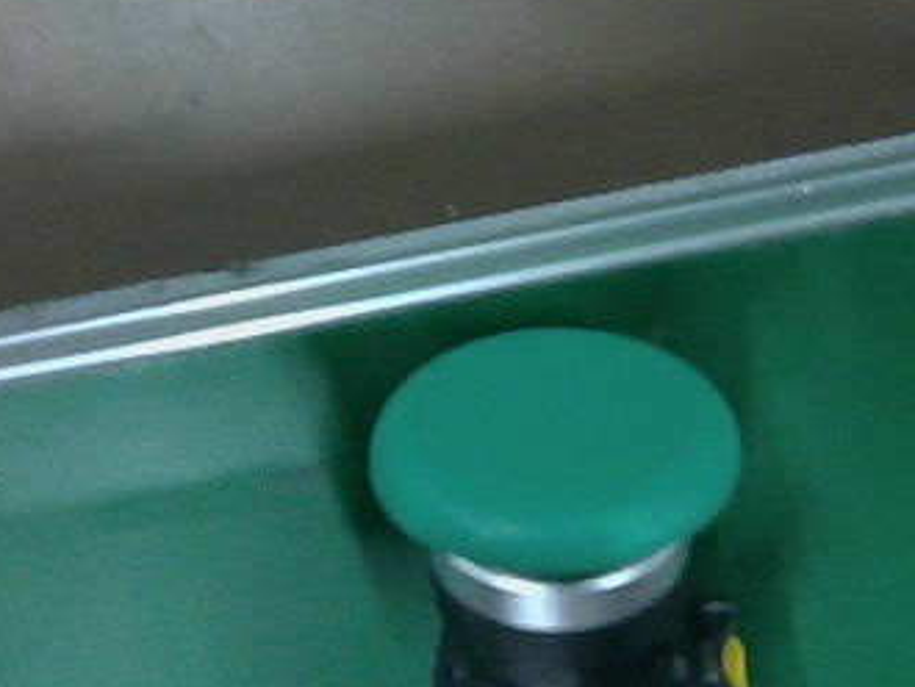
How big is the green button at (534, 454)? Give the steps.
True size ≈ 4.1 cm
Endpoints: (372, 454), (738, 454)
Apparent size = 738 - 372 = 366 px
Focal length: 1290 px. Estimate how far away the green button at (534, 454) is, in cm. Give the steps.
Depth = focal length * true size / apparent size = 1290 * 4.1 / 366 = 14.5 cm
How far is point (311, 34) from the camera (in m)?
0.209
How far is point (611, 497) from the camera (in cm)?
13.9
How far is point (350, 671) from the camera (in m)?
0.174
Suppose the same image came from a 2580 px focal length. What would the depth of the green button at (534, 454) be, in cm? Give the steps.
Depth = focal length * true size / apparent size = 2580 * 4.1 / 366 = 28.9 cm
